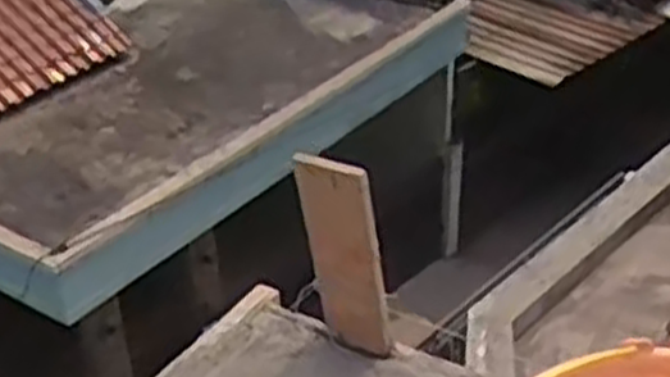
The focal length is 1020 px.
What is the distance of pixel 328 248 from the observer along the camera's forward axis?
3.894 ft

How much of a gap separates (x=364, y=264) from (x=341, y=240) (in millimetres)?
39

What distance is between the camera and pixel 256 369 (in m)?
1.204

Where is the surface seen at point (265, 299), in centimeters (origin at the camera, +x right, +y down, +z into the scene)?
(-8.9, 14.3, 131.0)

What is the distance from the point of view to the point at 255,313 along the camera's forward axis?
128.6 centimetres

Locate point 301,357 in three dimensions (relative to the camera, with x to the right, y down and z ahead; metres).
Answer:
(-0.040, 0.202, 1.218)

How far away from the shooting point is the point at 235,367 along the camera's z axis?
1.199 metres

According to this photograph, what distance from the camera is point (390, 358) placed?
1.213m

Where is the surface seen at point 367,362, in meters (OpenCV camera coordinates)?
(0.038, 0.207, 1.209)

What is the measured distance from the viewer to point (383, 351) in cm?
122.5

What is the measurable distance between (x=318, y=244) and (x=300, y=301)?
0.422 ft

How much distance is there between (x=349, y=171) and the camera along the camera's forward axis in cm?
108.2

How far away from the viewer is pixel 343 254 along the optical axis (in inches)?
46.33

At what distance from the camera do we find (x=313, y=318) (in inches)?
50.34
